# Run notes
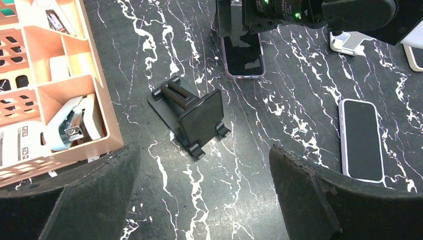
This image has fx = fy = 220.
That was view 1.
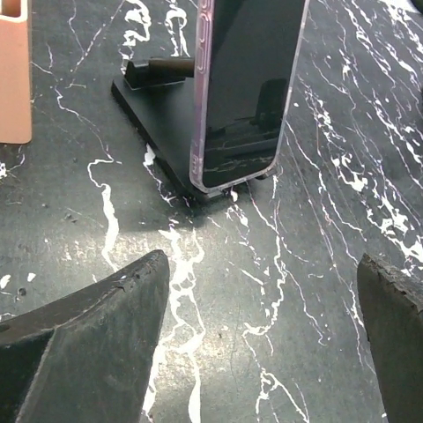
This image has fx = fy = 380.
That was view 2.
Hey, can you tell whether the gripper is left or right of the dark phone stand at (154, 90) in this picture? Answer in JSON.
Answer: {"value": "right"}
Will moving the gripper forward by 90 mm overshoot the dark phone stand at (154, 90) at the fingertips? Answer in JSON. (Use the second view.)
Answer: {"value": false}
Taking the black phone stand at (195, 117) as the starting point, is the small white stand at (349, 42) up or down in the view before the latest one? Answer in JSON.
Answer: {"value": "up"}
